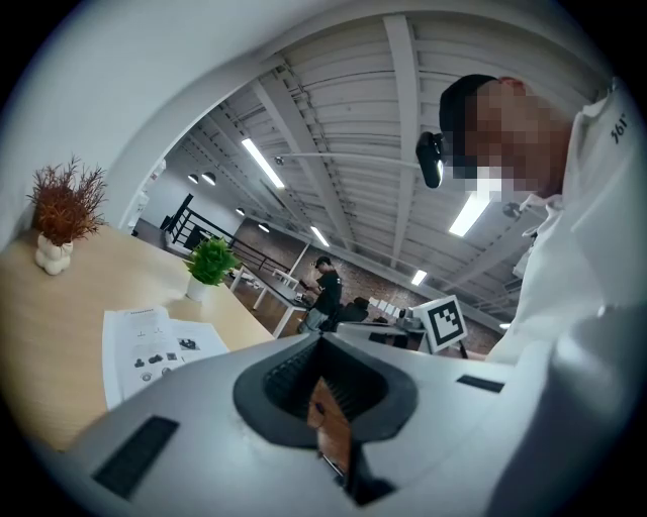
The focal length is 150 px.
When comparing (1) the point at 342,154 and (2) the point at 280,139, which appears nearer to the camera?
(1) the point at 342,154

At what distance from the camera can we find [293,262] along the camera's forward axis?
16.836 ft

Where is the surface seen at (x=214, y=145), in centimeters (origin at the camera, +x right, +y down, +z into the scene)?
(-338.4, -351.5, 351.4)

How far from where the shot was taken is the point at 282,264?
16.800 ft

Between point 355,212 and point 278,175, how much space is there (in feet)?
6.28

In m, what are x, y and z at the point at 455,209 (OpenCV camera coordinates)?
(2.136, -0.788, 1.950)

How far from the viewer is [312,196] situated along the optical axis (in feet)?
12.19

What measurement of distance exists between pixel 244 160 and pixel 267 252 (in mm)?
3091

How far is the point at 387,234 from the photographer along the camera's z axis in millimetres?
3555

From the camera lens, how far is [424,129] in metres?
1.24

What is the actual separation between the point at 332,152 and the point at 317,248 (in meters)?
3.43

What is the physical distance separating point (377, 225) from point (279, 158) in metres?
2.55

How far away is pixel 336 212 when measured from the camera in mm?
3675

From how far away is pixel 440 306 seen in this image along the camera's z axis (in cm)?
19.0

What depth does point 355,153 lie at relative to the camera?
203.7 centimetres

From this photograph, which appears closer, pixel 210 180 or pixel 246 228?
pixel 210 180

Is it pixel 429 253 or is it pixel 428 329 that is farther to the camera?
pixel 429 253

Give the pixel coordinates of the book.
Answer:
(153, 348)
